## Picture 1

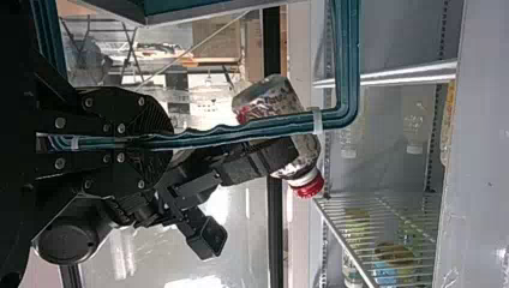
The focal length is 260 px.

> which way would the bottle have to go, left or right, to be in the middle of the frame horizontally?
Left.
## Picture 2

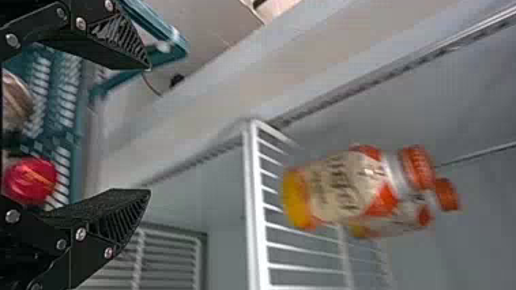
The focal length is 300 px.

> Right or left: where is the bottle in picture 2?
Right.
